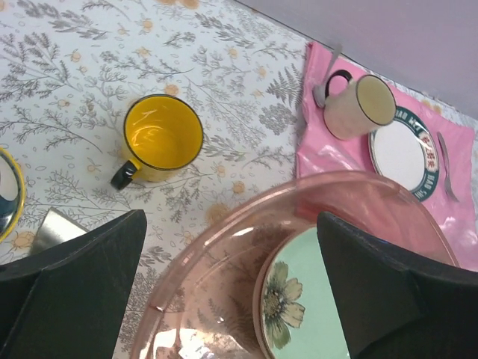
(1) Suppose the image is mirrored so that its top and bottom trade places. Is the yellow mug at (163, 131) then on the right or left side?
A) left
B) right
Solution: A
(2) Suppose the picture is rotated 270 degrees counterclockwise. Is the yellow mug at (163, 131) then in the bottom or top half?
A) top
B) bottom
Solution: A
